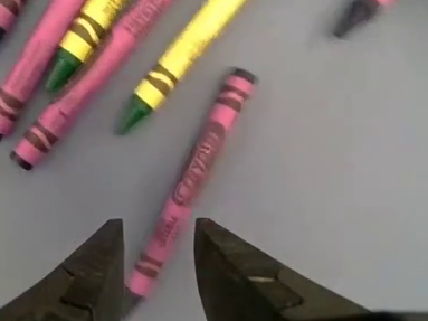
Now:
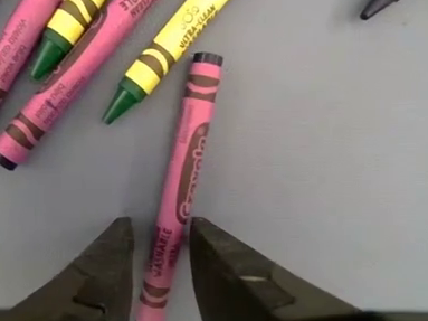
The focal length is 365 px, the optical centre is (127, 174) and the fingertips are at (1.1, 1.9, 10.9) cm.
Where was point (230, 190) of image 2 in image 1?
[229, 190]
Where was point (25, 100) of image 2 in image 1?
[41, 109]
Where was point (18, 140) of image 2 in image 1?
[34, 144]
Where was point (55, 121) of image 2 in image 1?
[67, 128]
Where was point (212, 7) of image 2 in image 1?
[209, 36]
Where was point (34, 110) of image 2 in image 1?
[48, 118]
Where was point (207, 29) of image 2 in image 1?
[208, 52]
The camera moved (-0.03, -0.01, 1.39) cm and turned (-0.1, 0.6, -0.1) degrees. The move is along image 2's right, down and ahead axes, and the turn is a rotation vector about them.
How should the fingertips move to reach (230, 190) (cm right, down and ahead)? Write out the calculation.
Same point in image 1: (229, 190)
Lens distortion: small
Without the rotation = (229, 190) rotated by (0.1, -0.6, 0.1) degrees = (225, 189)
Parallax in x = 225 - 230 = -5 px, too small to triangulate
Estimated depth: about 11.0 cm
Right of the camera = (x - centre x) * depth / focal length = (230 - 127) * 11.0 / 365 = 3.1 cm
Down from the camera = (y - centre y) * depth / focal length = (190 - 174) * 11.0 / 365 = 0.5 cm
From the fingertips = (right, down, depth) - fingertips = (3.1, 0.5, 11.0) - (1.1, 1.9, 10.9) = (2.0, -1.4, 0.1) cm
If I closed now, would that point be between the fingertips? maybe
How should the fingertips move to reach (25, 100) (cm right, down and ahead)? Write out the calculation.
Same point in image 1: (41, 109)
Lens distortion: small
Without the rotation = (41, 109) rotated by (0.1, -0.6, 0.1) degrees = (37, 108)
Parallax in x = 37 - 25 = 12 px
Pixels from centre = 37 - 127 = -90 px
Depth = (focal length * move right - pixels from centre * move ahead) / parallax = (365 * (-0.03) - (-90) * 1.39) / 12 = (-10.95 - (-125.1)) / 12 = 114.15 / 12 = 9.5 cm
Right of the camera = (x - centre x) * depth / focal length = (25 - 127) * 9.5 / 365 = -2.7 cm
Down from the camera = (y - centre y) * depth / focal length = (100 - 174) * 9.5 / 365 = -1.9 cm
From the fingertips = (right, down, depth) - fingertips = (-2.7, -1.9, 9.5) - (1.1, 1.9, 10.9) = (-3.8, -3.8, -1.4) cm
If I closed now, would that point be between the fingertips? no
